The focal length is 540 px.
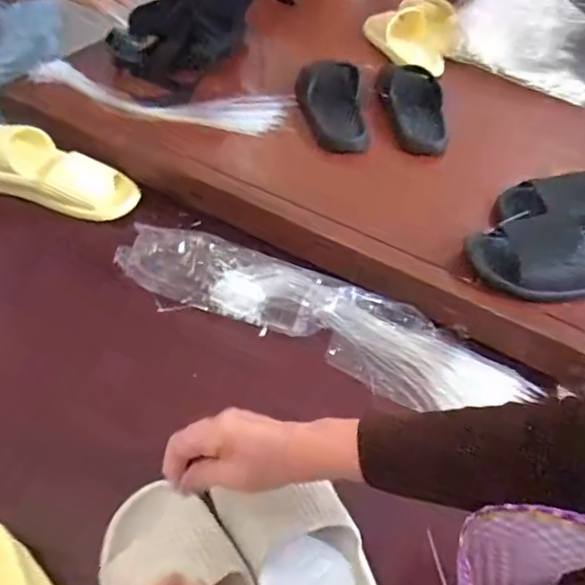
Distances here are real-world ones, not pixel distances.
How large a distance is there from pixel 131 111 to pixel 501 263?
0.614m

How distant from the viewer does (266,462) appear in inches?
16.96

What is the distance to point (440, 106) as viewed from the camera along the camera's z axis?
947 millimetres

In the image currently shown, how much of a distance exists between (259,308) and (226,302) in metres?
0.044

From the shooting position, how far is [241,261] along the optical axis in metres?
0.713

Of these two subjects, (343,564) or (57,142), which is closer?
(343,564)

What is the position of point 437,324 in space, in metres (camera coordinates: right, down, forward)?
(0.192, 0.041, 0.711)

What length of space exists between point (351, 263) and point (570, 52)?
82.6 centimetres

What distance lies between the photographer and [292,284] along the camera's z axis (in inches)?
27.70

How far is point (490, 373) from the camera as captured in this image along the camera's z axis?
2.187ft

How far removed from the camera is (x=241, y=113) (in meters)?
0.875

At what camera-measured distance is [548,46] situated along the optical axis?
113.2 centimetres

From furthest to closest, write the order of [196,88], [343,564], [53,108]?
[196,88], [53,108], [343,564]

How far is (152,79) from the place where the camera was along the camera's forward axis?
0.922 m

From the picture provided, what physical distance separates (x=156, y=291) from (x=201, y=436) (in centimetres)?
32.5

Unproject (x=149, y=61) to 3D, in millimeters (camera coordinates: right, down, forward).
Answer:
(-247, -400, 915)

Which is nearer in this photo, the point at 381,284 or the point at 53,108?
the point at 381,284

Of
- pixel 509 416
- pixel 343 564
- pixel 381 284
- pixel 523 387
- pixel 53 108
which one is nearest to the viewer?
pixel 509 416

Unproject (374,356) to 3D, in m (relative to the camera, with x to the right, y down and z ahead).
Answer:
(0.102, 0.079, 0.676)

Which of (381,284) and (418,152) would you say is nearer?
(381,284)

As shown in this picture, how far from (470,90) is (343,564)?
0.835 metres

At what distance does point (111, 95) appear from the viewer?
0.882 m

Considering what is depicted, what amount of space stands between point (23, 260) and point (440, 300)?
1.984 feet
